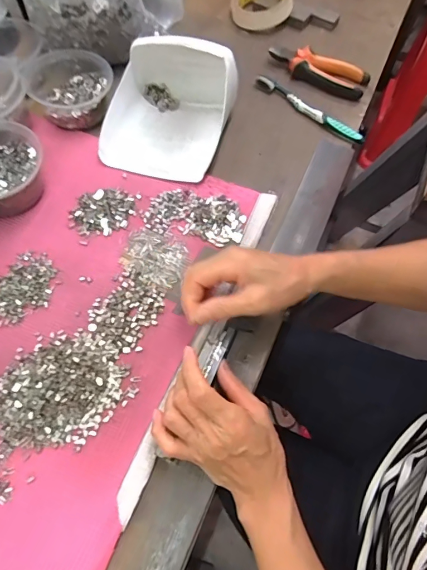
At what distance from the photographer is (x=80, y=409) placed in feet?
1.236

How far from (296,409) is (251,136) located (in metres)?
0.402

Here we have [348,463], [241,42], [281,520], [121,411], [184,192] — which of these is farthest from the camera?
[241,42]

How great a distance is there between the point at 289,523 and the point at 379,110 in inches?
54.96

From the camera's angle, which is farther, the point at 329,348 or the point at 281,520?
the point at 329,348

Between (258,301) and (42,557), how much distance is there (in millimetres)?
288

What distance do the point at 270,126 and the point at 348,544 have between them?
55.8 centimetres

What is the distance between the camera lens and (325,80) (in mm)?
574

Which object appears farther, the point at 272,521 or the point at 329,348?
the point at 329,348

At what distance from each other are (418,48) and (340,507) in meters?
1.302

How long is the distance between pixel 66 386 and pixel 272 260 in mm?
229

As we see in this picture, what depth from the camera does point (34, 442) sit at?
14.48 inches

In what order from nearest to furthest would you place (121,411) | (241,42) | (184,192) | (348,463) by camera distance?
(121,411) < (184,192) < (348,463) < (241,42)

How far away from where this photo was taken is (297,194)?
1.628 feet

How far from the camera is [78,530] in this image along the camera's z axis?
34.5cm

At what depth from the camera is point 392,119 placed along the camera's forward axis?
1.330 meters

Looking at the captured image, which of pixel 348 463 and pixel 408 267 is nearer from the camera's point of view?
pixel 408 267

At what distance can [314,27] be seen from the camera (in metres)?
0.645

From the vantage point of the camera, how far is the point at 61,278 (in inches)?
17.43

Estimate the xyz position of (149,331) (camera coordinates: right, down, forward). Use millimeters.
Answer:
(-68, 49, 416)

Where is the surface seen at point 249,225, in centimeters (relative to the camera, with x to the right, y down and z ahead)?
(4.3, -7.1, 46.8)

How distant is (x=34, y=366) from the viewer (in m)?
0.383

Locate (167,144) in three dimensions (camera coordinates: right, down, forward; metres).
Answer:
(-0.062, -0.190, 0.534)
